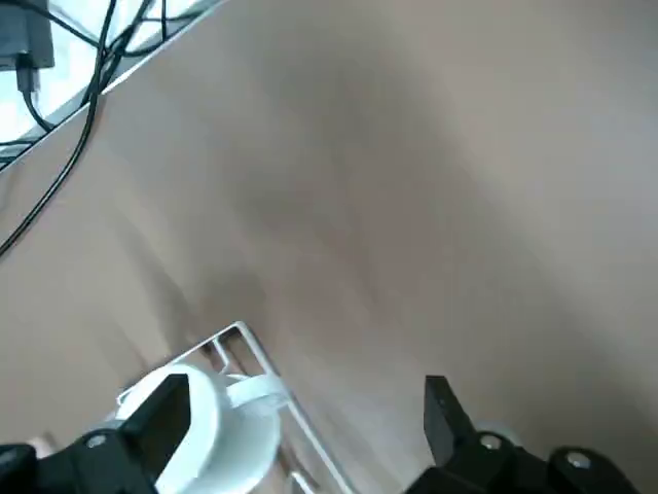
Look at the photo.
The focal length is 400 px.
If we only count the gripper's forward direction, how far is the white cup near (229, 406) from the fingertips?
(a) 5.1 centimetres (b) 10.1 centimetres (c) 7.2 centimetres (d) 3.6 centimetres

(a)

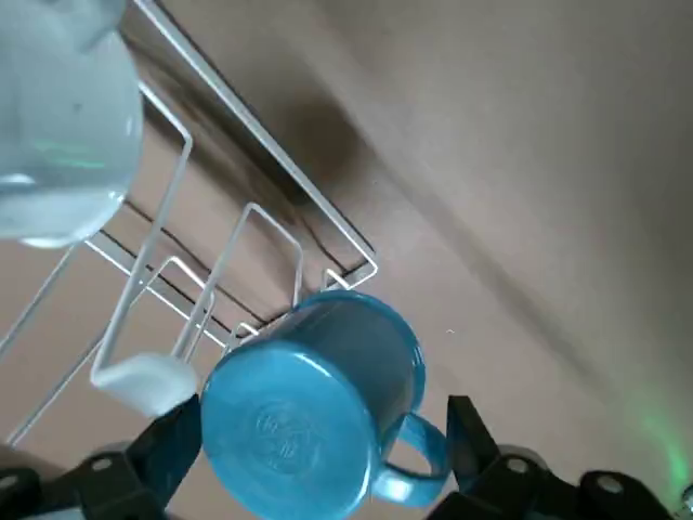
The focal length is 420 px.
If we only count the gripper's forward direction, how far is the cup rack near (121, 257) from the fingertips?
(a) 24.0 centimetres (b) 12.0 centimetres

(b)

